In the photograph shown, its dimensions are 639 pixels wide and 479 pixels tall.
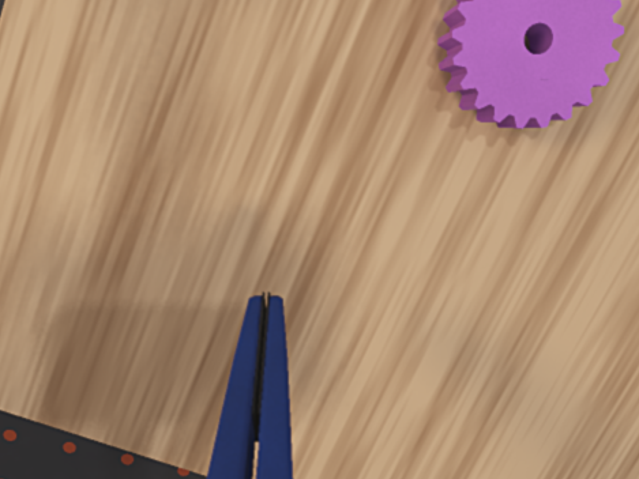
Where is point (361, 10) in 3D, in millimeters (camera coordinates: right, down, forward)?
(13, -73, 152)

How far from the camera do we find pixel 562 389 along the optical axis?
0.188m

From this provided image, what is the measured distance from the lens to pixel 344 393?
183 mm

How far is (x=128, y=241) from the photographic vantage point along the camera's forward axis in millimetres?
164

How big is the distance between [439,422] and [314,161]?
0.112 meters

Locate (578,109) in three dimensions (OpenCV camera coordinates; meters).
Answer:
(0.088, -0.044, 0.163)

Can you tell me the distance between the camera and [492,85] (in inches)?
5.72

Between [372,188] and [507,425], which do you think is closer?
[372,188]

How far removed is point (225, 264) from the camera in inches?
6.62

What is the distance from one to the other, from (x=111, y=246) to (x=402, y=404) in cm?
12.2

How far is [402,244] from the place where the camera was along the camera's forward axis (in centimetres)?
17.0

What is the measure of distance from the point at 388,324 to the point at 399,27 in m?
0.102

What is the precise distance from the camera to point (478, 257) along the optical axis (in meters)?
0.173

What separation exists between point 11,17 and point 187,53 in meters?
0.053

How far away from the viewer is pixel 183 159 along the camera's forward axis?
159 mm

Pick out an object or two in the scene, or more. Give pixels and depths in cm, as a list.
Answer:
- gear (553,34): 14.3 cm
